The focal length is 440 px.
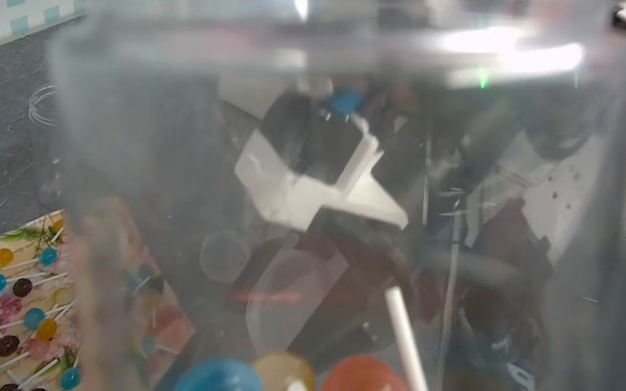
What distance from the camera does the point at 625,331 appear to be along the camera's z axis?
0.573m

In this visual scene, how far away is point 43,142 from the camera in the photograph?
53.2 cm

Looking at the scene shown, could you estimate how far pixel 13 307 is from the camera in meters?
0.400

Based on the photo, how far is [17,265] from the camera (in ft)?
1.384

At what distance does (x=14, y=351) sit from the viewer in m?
0.375

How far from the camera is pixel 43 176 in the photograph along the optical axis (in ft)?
1.651

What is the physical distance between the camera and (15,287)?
1.323 ft

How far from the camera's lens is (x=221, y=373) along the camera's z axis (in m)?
0.089

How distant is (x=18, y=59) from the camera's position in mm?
617
